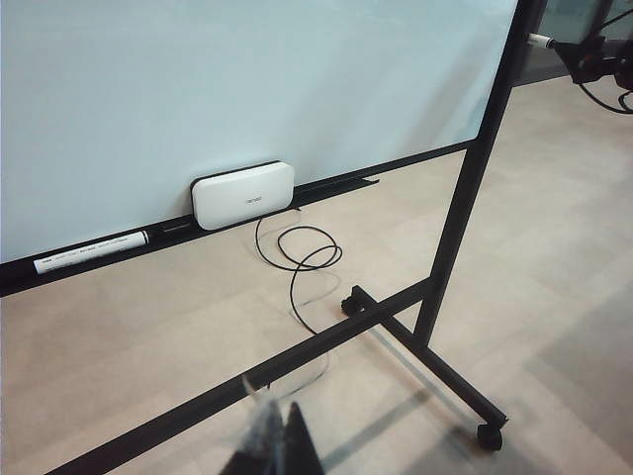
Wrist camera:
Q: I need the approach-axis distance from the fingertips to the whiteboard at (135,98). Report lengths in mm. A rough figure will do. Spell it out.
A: three hundred seventy-two millimetres
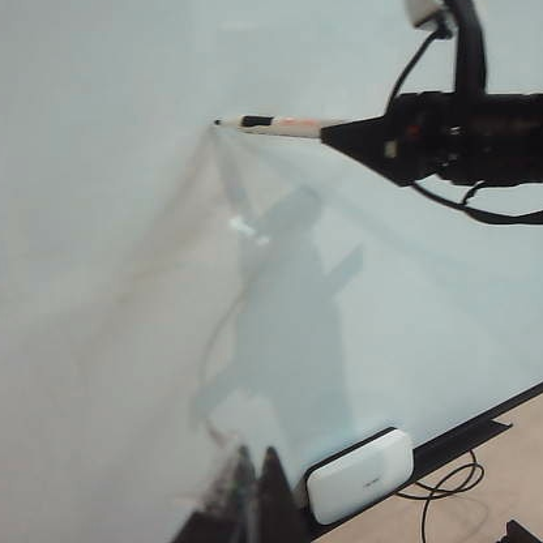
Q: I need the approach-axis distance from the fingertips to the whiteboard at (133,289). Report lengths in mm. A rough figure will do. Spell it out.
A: three hundred forty-six millimetres
